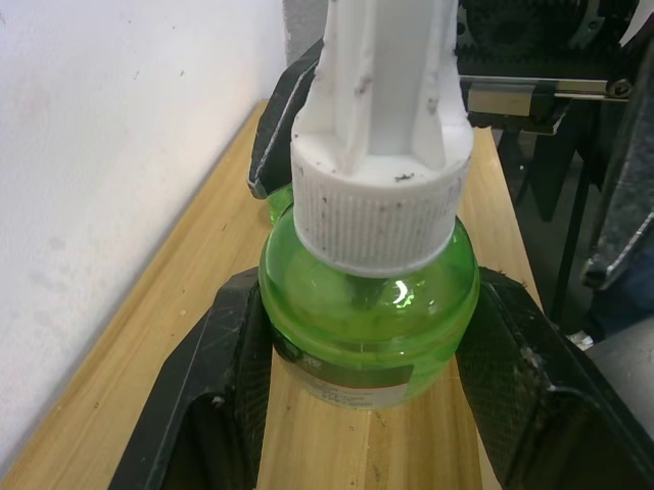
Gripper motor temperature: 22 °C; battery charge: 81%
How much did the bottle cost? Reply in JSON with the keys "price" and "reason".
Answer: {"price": null, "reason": "The photo doesn't show what the bottle cost, so I can't tell."}
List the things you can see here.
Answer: I can see a green bottle with a white top, black gripper fingers, a wooden surface, a white wall and some dark machinery.
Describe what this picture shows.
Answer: A robot's black gripper is around a green bottle with a white top, above a light wooden surface beside a white wall.
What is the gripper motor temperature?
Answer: 22 °C
which is nearer, the spot at (348, 325) or the spot at (57, 295)
Answer: The spot at (348, 325).
Camera distance of the capped green bottle at (368, 307)?
Answer: 62 mm.
Measure the straight-line distance from the spot at (57, 295) to the capped green bottle at (368, 307).
Answer: 240 mm.
